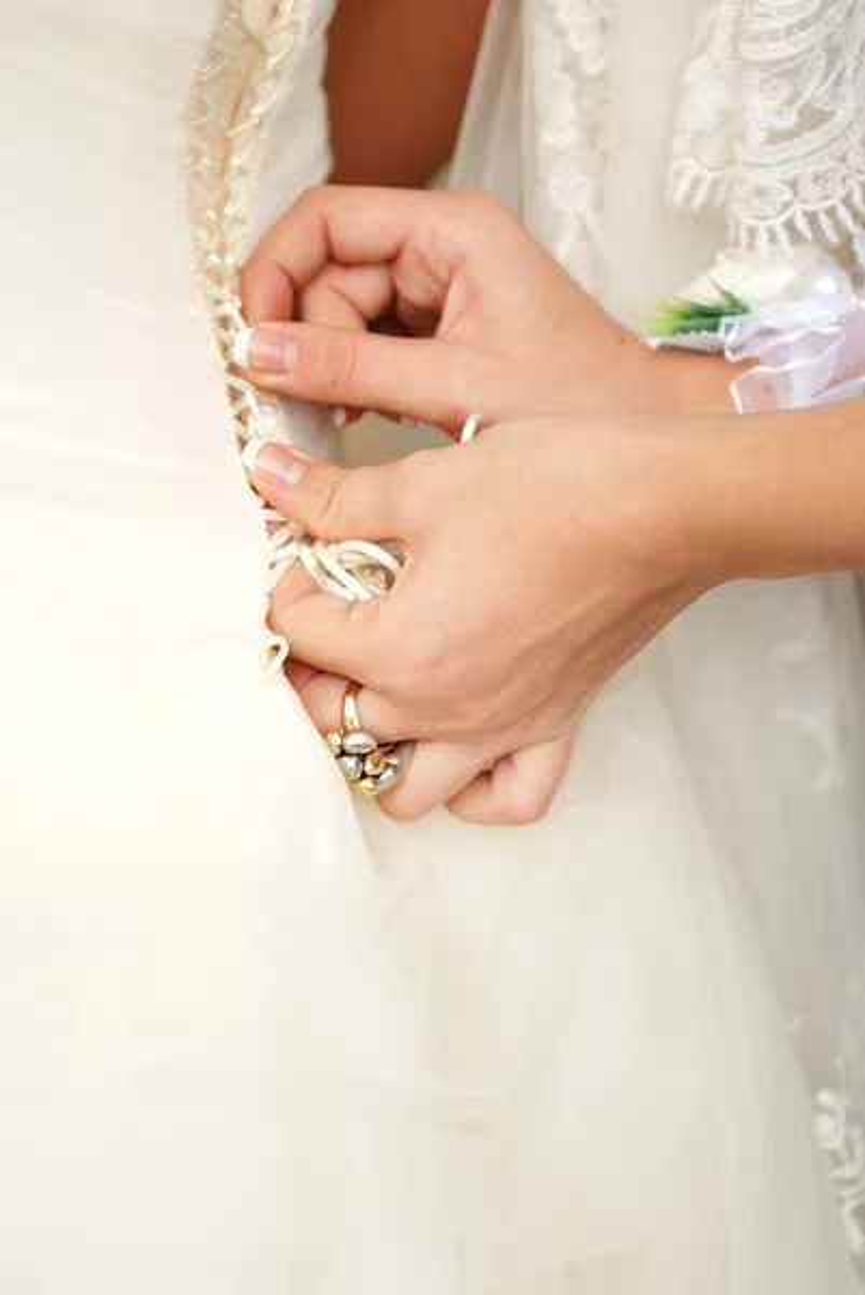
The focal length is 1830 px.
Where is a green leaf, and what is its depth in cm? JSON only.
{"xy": [695, 314], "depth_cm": 51.9}
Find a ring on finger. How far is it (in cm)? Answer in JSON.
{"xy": [363, 752], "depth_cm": 46.8}
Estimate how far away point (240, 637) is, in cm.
45.5
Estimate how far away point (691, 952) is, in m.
0.468
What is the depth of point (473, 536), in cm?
46.5
